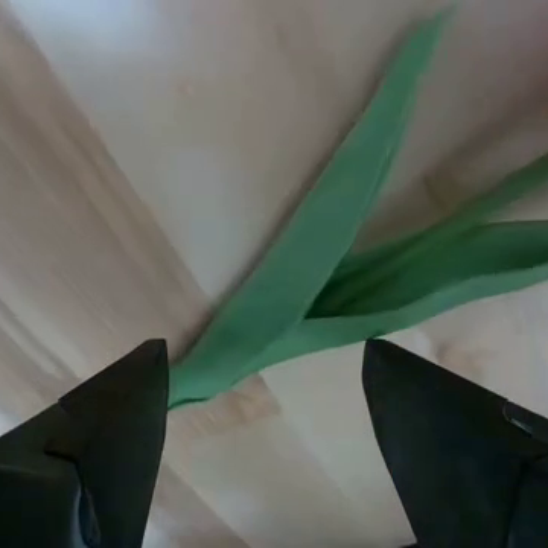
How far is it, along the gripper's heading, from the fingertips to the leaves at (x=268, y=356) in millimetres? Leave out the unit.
12
